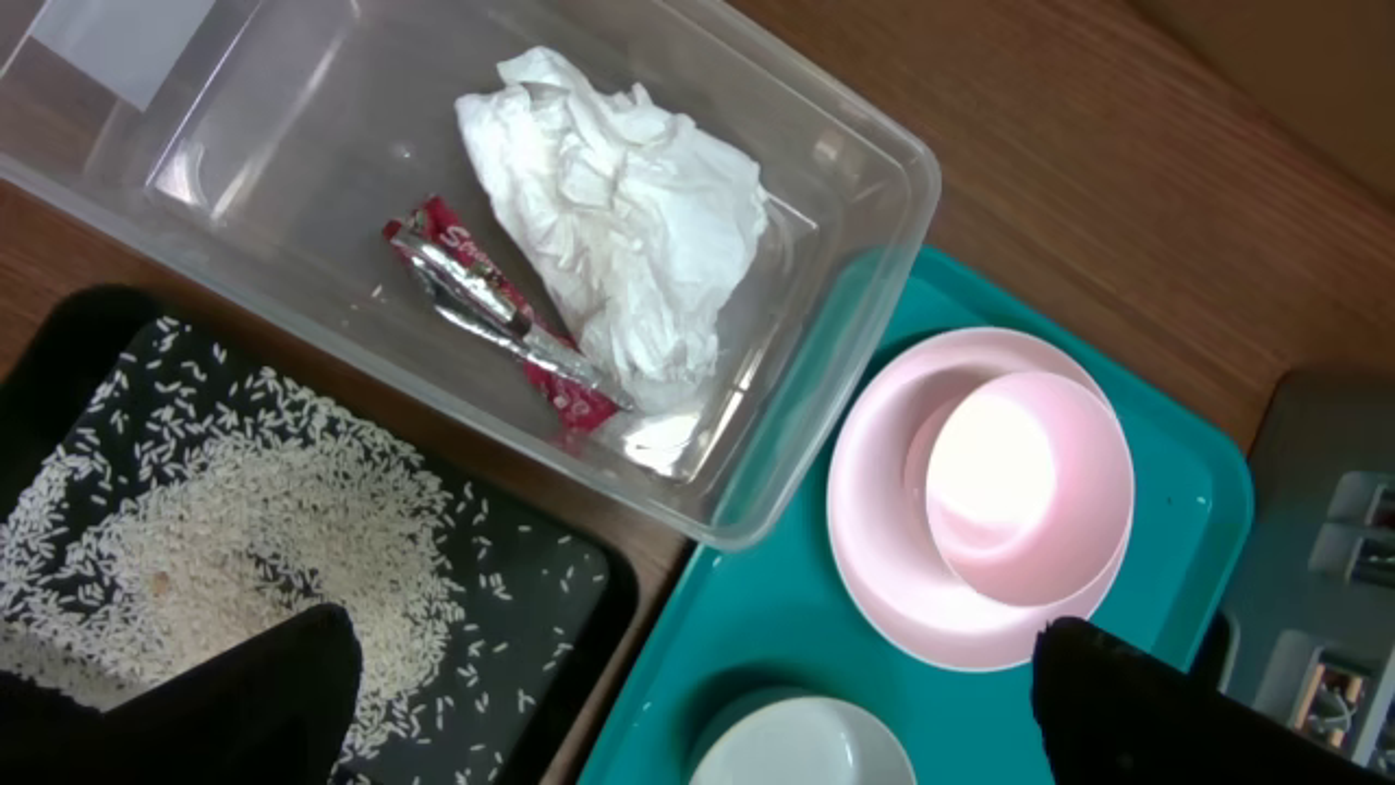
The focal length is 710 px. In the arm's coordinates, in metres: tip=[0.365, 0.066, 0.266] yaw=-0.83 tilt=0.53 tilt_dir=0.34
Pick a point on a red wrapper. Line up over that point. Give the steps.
Red wrapper: pixel (583, 406)
Where the gripper would land: (594, 495)
Error right in the picture: about 0.000 m
Error up in the picture: about 0.034 m
Picture right, in the arm's axes = (cos(yaw), sin(yaw)) = (cos(-0.83), sin(-0.83)) = (0.675, -0.738)
Picture up, in the arm's axes = (-sin(yaw), cos(yaw)) = (0.738, 0.675)
Move = error right * picture right + error up * picture up = 0.000 * (0.675, -0.738) + 0.034 * (0.738, 0.675) = (0.025, 0.023) m
Goal = tip + move = (0.365, 0.066) + (0.025, 0.023) = (0.390, 0.089) m
Distance to move = sqrt(0.025^2 + 0.023^2) = 0.034 m
Lined up to begin with (within 0.02 m)? 0.034 >= 0.02, so no
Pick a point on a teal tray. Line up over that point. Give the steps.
Teal tray: pixel (763, 629)
Where the gripper would land: (594, 495)
Error right in the picture: about 0.099 m
Error up in the picture: about -0.083 m
Picture right, in the arm's axes = (cos(yaw), sin(yaw)) = (cos(-0.83), sin(-0.83)) = (0.675, -0.738)
Picture up, in the arm's axes = (-sin(yaw), cos(yaw)) = (0.738, 0.675)
Move = error right * picture right + error up * picture up = 0.099 * (0.675, -0.738) + (-0.083) * (0.738, 0.675) = (0.006, -0.129) m
Goal = tip + move = (0.365, 0.066) + (0.006, -0.129) = (0.371, -0.063) m
Distance to move = sqrt(0.006^2 + (-0.129)^2) = 0.129 m
Lined up to begin with (within 0.02 m)? 0.129 >= 0.02, so no
